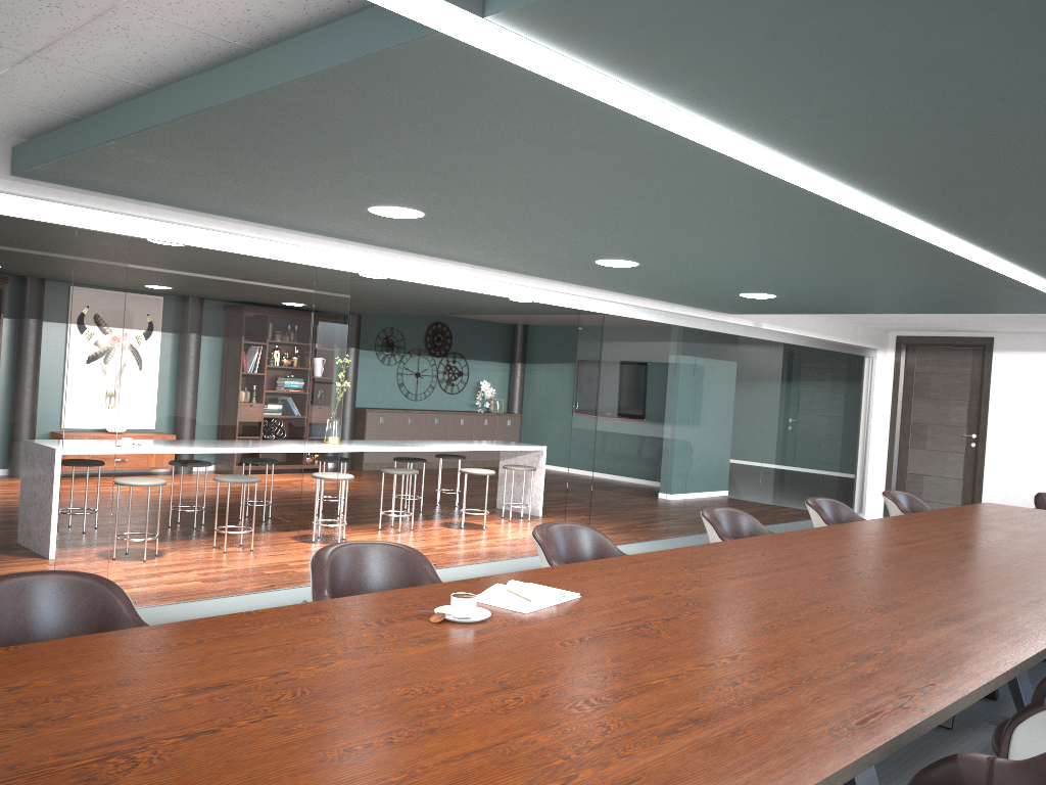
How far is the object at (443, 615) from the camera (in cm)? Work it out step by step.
Opposite edges: (421, 611), (469, 616)
Physical size ≈ 12.1 cm
Apparent size = √((469 − 421)² + (616 − 611)²) = 48 px
Focal length ≈ 910 px
Depth = focal length × physical size ÷ apparent size = 910 × 12.1 ÷ 48 = 229.4 cm
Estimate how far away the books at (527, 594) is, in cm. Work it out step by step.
Opposite edges: (474, 599), (580, 595)
Physical size ≈ 29.8 cm
Apparent size = √((580 − 474)² + (599 − 595)²) = 106 px
Depth = focal length × physical size ÷ apparent size = 910 × 29.8 ÷ 106 = 255.8 cm
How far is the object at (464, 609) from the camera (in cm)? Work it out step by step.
Opposite edges: (433, 611), (491, 613)
Physical size ≈ 14.7 cm
Apparent size = √((491 − 433)² + (613 − 611)²) = 58 px
Depth = focal length × physical size ÷ apparent size = 910 × 14.7 ÷ 58 = 230.6 cm
